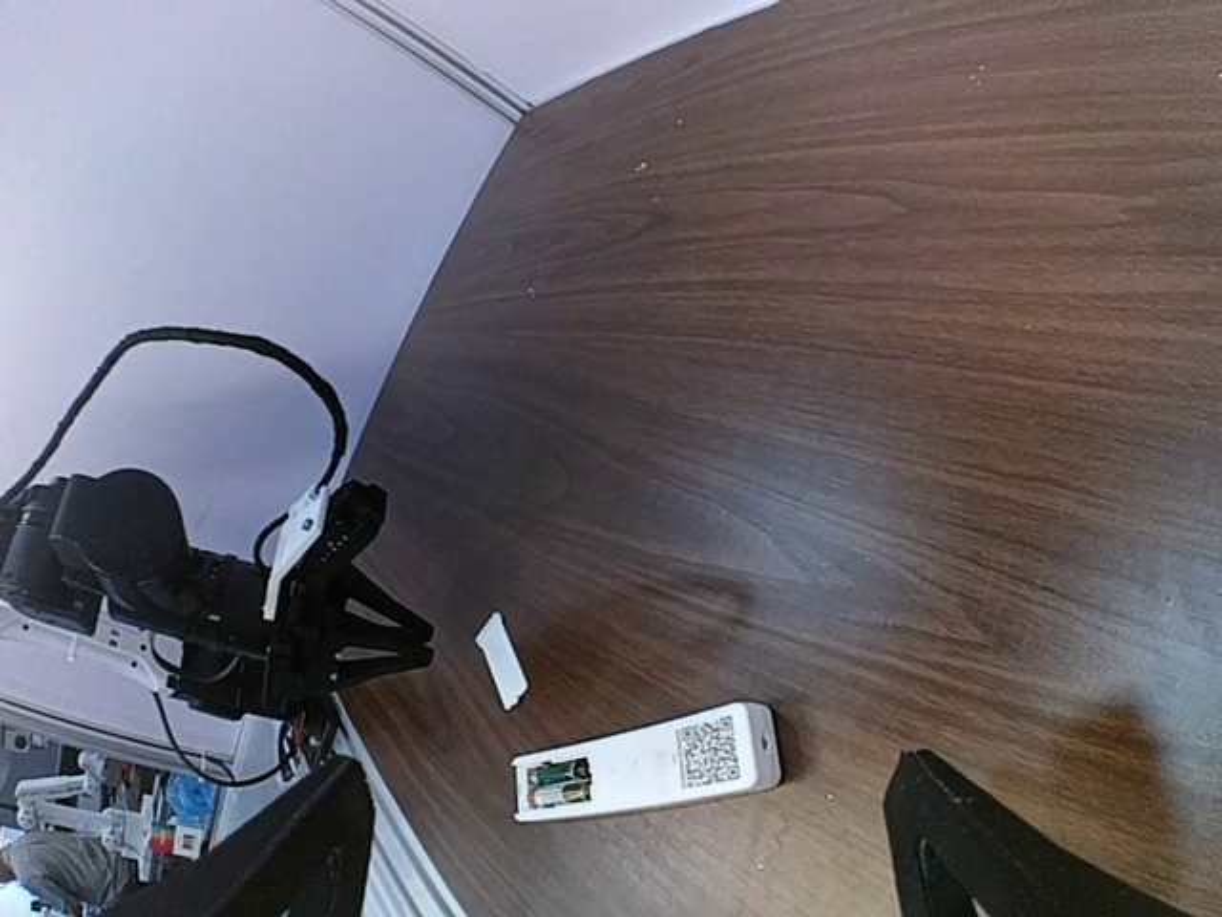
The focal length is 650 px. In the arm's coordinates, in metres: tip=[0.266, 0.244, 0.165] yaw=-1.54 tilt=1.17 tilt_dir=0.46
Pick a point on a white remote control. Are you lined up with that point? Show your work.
White remote control: at (715, 753)
Going straight down, the gripper lands at: (945, 784)
Gap right in the picture ≈ -0.083 m
Gap up in the picture ≈ 0.026 m
Picture right, in the arm's axes = (cos(yaw), sin(yaw)) = (cos(-1.54), sin(-1.54)) = (0.031, -1.000)
Picture up, in the arm's axes = (-sin(yaw), cos(yaw)) = (1.000, 0.031)
Move = gap right · picture right + gap up · picture up = -0.083 · (0.031, -1.000) + 0.026 · (1.000, 0.031) = (0.023, 0.084) m
Target = tip + move = (0.266, 0.244) + (0.023, 0.084) = (0.289, 0.328) m
Distance to move = √(0.023² + 0.084²) = 0.087 m
Lined up (within 0.02 m)? 0.087 ≥ 0.02, so no
